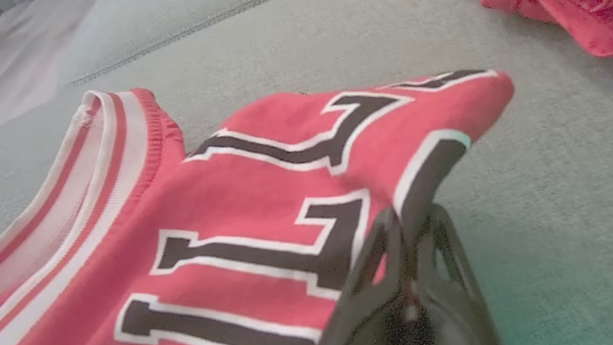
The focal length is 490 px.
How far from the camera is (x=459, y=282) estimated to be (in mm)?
79

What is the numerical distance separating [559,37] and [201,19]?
1.602ft

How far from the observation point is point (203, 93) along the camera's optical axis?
32.1cm

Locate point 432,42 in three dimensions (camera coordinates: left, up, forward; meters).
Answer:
(-0.069, 0.072, 0.260)

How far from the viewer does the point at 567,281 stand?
0.142 m

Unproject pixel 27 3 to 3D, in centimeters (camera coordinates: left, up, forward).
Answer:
(177.7, 109.1, 354.6)

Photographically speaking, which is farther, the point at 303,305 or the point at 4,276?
the point at 4,276

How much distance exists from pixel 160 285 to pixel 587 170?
14.5 centimetres

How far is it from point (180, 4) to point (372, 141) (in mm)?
597

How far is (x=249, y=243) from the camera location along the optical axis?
12.1 centimetres

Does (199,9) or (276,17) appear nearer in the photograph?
(276,17)

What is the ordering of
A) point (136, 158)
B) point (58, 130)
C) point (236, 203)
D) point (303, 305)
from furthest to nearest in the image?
point (58, 130)
point (136, 158)
point (236, 203)
point (303, 305)

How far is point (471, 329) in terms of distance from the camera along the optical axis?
65 millimetres

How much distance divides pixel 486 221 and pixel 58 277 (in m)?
0.149

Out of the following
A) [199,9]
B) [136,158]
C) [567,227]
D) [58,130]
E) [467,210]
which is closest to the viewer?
[567,227]

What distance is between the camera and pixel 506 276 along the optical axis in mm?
152

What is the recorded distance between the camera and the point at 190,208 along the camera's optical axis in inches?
5.38

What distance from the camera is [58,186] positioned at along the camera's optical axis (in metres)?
0.233

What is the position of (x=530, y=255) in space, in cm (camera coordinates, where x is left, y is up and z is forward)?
(-7.5, -2.8, 15.3)

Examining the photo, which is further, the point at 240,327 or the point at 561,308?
the point at 561,308

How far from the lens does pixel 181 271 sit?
0.418ft

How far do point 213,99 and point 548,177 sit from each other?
0.205 meters

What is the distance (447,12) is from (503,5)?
0.054m
